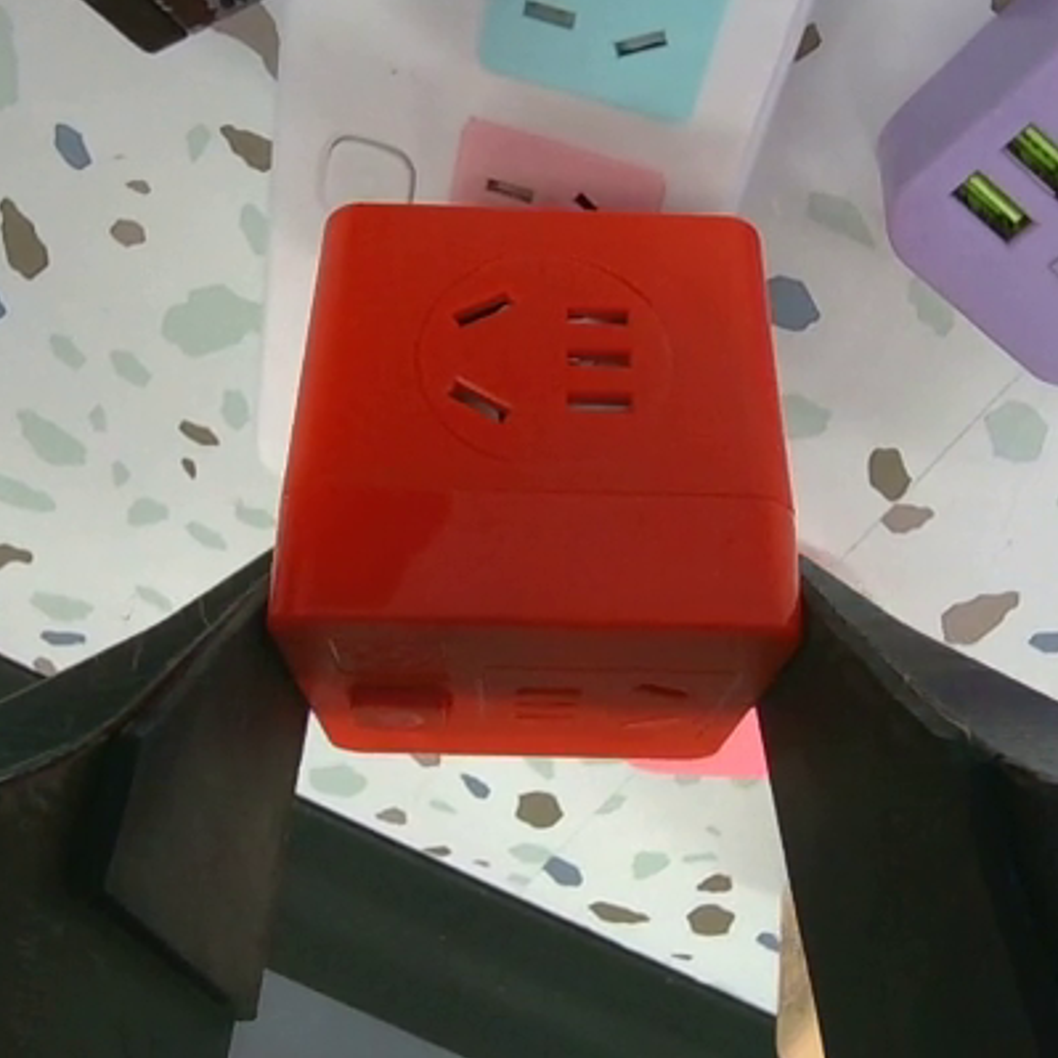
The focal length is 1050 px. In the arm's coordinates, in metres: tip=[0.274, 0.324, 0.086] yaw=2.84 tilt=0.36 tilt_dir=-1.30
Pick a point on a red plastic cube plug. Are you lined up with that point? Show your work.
Red plastic cube plug: at (536, 558)
Where the gripper would land: (533, 565)
Offset right in the picture ≈ 0.005 m
Offset up in the picture ≈ 0.020 m
Picture right, in the arm's axes = (cos(yaw), sin(yaw)) = (cos(2.84), sin(2.84)) = (-0.955, 0.297)
Picture up, in the arm's axes = (-sin(yaw), cos(yaw)) = (-0.297, -0.955)
Move = offset right · picture right + offset up · picture up = 0.005 · (-0.955, 0.297) + 0.020 · (-0.297, -0.955) = (-0.011, -0.018) m
Goal = tip + move = (0.274, 0.324) + (-0.011, -0.018) = (0.263, 0.306) m
Length of the move = √((-0.011)² + (-0.018)²) = 0.021 m
Lined up (within 0.02 m)? 0.021 ≥ 0.02, so no
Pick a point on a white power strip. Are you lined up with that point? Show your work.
White power strip: at (560, 14)
Where the gripper would land: (533, 565)
Offset right in the picture ≈ -0.006 m (measured in the arm's xy plane; from this camera angle, the point appears right of the landing spot)
Offset up in the picture ≈ 0.066 m
Picture right, in the arm's axes = (cos(yaw), sin(yaw)) = (cos(2.84), sin(2.84)) = (-0.955, 0.297)
Picture up, in the arm's axes = (-sin(yaw), cos(yaw)) = (-0.297, -0.955)
Move = offset right · picture right + offset up · picture up = -0.006 · (-0.955, 0.297) + 0.066 · (-0.297, -0.955) = (-0.014, -0.065) m
Goal = tip + move = (0.274, 0.324) + (-0.014, -0.065) = (0.260, 0.259) m
Length of the move = √((-0.014)² + (-0.065)²) = 0.066 m
Lined up (within 0.02 m)? 0.066 ≥ 0.02, so no
